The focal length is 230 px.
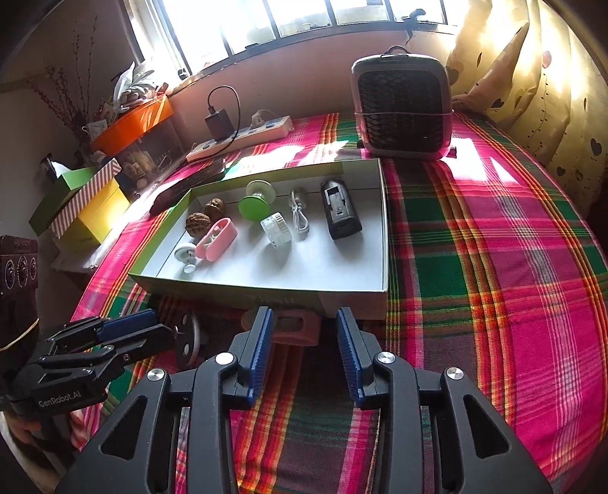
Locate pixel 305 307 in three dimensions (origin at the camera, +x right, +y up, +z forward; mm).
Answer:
(2, -33, 144)

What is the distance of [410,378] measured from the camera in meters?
0.067

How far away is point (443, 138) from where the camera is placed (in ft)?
0.672

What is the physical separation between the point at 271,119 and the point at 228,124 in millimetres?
99

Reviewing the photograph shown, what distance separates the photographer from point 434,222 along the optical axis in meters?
0.182

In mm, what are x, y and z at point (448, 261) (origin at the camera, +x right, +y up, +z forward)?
(112, -5, 154)

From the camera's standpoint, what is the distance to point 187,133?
603 millimetres

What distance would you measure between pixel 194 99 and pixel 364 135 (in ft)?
1.855

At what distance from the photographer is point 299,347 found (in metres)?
0.146

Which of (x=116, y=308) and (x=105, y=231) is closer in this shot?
(x=116, y=308)

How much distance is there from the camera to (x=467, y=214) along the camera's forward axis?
17.7 centimetres

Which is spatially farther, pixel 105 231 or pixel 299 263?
pixel 105 231

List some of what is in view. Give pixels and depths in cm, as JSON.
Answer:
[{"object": "small heater", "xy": [402, 102], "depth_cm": 19.7}, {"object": "shallow box", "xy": [357, 300], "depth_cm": 12.6}]

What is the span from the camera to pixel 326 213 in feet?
0.641

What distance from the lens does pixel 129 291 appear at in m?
0.240

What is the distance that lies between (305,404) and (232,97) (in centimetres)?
67.3

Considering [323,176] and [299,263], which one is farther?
[323,176]

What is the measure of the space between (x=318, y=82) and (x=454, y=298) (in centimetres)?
54.8
